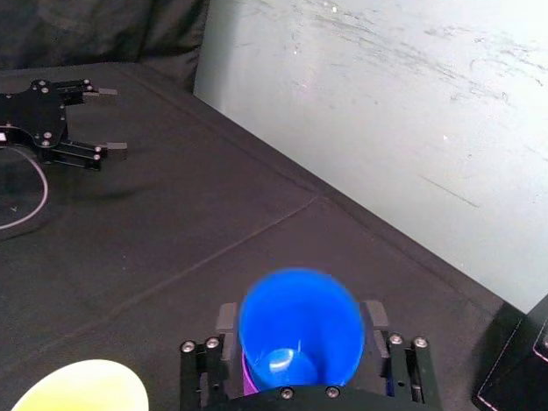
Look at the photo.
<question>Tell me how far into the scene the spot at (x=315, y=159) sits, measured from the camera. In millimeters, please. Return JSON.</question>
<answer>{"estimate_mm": 878}</answer>
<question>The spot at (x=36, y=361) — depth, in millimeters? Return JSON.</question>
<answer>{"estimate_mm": 259}</answer>
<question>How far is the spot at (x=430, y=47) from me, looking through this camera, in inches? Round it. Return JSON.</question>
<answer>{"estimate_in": 23}</answer>
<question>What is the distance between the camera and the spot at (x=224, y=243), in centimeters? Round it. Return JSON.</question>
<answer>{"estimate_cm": 39}</answer>
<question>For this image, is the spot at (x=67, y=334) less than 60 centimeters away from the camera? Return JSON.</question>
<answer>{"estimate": true}</answer>
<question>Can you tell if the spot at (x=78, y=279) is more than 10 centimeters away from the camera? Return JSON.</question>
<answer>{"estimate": true}</answer>
